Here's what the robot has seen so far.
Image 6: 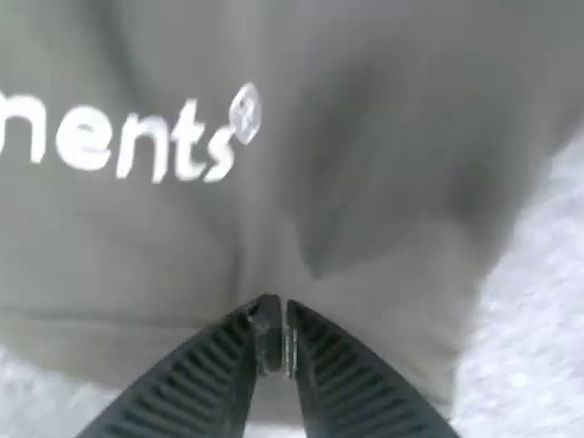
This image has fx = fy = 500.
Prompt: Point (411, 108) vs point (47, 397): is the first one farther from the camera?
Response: No.

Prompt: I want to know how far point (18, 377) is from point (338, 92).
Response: 159 mm.

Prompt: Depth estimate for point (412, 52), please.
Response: 128 mm.

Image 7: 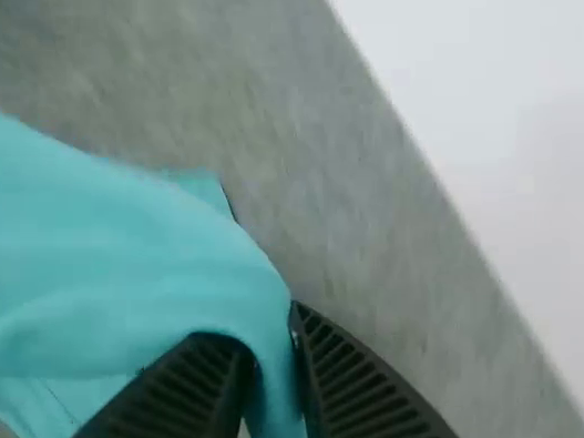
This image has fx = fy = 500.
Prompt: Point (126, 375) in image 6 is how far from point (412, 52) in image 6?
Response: 138 mm.

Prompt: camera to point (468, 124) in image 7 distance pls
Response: 371 mm.

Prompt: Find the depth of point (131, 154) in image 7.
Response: 304 mm.

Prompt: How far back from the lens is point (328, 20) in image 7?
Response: 392 mm.

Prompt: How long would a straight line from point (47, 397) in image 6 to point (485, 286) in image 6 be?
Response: 168 mm.

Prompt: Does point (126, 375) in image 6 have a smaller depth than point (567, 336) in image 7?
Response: Yes.

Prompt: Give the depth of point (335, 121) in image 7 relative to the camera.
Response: 375 mm.

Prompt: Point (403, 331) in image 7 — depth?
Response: 363 mm.

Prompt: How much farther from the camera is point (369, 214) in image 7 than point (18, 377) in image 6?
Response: 179 mm.

